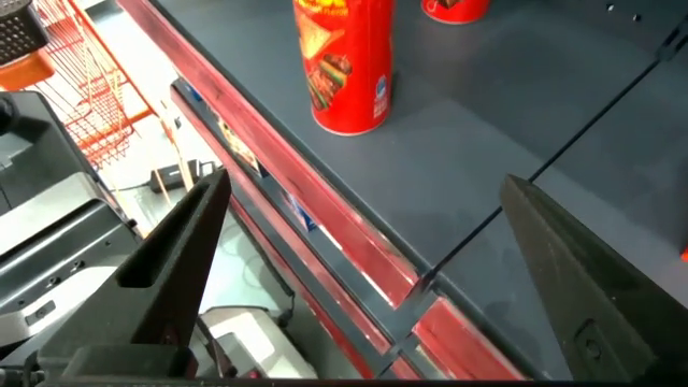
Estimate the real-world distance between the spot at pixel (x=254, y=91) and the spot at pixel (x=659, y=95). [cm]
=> approximately 35.2 centimetres
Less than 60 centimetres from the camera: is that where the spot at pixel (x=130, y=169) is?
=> no
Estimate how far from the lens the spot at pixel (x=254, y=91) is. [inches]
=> approximately 13.2 inches
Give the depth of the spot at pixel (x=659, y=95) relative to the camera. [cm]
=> approximately 29.5 centimetres
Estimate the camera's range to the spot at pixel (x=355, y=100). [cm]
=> approximately 25.6 centimetres
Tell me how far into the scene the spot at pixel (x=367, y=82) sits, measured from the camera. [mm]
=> approximately 243 millimetres
